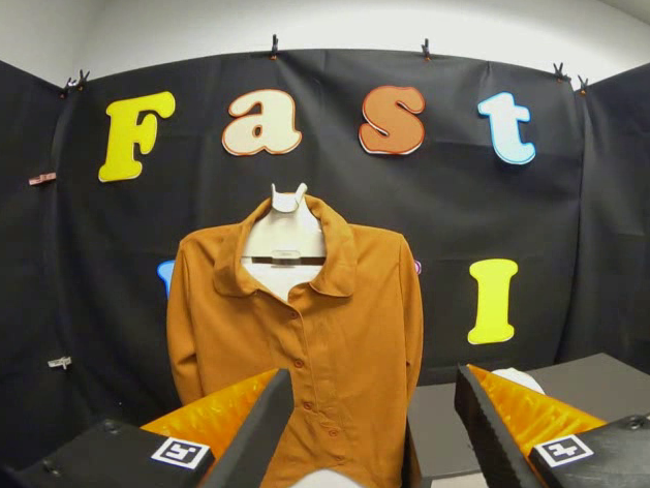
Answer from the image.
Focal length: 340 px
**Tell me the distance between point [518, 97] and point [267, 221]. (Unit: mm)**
The distance is about 995 mm.

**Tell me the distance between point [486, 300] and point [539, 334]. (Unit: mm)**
The distance is about 286 mm.

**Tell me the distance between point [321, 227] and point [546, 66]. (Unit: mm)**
The distance is about 1215 mm.

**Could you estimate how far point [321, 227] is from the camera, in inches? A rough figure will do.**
The camera is 22 in from point [321, 227].

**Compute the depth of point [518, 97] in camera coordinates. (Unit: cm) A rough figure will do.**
I'd say 93 cm.

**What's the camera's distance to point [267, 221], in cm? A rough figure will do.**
Looks like 56 cm.

